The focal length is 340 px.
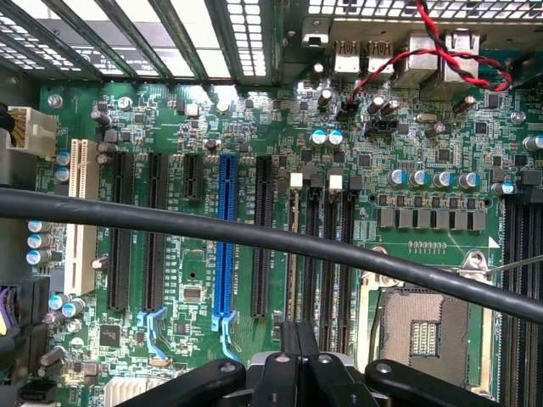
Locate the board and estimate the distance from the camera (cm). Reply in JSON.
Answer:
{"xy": [195, 288], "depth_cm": 19.5}

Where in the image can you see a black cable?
[254, 233]

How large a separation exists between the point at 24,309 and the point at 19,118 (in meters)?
0.101

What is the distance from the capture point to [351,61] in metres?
0.179

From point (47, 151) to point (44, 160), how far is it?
1.1cm

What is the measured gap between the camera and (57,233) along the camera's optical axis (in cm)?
19.5

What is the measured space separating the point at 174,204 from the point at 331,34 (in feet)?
0.415

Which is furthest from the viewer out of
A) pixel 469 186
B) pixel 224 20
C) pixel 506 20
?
pixel 469 186

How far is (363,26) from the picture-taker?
16.3cm

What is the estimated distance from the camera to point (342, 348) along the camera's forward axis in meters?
0.190

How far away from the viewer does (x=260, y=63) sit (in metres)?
0.168

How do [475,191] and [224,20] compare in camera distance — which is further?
[475,191]

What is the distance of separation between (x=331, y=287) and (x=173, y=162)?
0.385 feet

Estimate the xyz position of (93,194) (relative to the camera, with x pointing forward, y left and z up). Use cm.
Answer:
(19.0, 10.2, 0.7)

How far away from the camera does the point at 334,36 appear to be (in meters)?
0.173

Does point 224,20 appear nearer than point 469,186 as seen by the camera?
Yes

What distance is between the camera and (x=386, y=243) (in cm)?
19.3

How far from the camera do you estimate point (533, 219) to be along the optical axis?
0.187 metres

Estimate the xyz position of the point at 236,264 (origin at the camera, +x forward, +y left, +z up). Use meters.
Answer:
(0.195, 0.020, -0.033)
